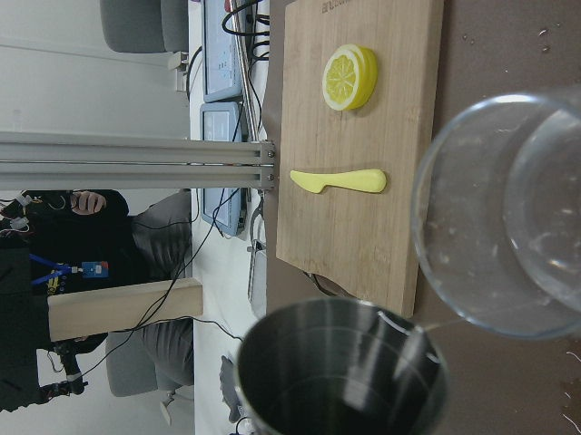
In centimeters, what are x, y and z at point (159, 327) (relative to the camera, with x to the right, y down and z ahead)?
(-45.2, 37.0, 145.0)

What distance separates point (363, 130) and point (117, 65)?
2.17m

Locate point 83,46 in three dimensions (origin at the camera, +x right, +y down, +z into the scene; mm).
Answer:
(-1047, -875, 2121)

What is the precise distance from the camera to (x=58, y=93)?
2.10 m

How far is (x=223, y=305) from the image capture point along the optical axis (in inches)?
43.07

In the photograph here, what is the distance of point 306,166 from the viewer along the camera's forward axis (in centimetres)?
51.2

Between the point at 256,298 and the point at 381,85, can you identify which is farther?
the point at 256,298

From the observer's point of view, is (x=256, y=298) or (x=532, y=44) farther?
(x=256, y=298)

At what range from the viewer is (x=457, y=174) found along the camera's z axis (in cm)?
13.8

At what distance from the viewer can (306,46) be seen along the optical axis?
49.9 centimetres

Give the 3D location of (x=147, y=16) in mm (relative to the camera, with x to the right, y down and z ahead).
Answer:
(-615, -873, 1806)

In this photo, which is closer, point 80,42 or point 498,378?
point 498,378

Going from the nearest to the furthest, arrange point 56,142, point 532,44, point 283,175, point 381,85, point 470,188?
point 470,188
point 532,44
point 381,85
point 56,142
point 283,175

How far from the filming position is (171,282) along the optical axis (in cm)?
124.8

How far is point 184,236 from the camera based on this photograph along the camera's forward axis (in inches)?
53.37

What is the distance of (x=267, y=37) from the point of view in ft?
2.37

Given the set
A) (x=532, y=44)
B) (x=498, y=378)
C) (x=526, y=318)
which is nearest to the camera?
(x=526, y=318)

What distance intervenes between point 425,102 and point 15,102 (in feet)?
7.37

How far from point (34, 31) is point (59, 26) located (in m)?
0.12

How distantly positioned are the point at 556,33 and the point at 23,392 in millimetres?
1247

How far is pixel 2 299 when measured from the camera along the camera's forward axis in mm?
979

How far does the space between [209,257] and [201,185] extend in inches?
25.12

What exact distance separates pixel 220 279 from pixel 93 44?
1691mm
